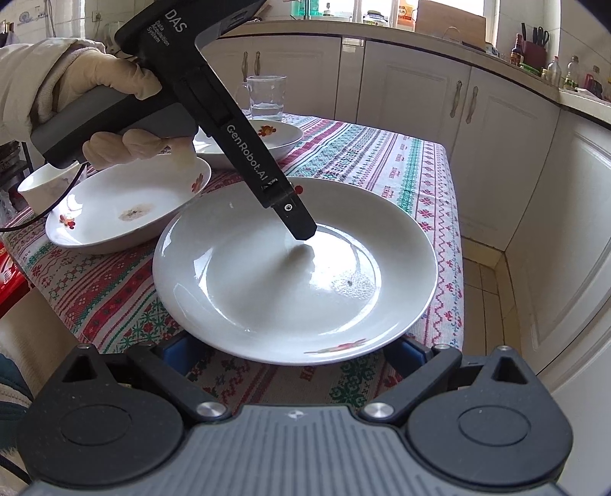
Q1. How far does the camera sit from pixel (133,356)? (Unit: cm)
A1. roughly 7.6 cm

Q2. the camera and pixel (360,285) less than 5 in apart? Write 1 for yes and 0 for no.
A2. 0

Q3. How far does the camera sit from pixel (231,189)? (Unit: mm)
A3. roughly 202 mm

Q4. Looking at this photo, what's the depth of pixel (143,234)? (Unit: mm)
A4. roughly 195 mm

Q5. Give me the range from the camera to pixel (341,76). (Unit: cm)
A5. roughly 87.7 cm

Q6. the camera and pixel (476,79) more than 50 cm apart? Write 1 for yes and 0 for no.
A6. 1

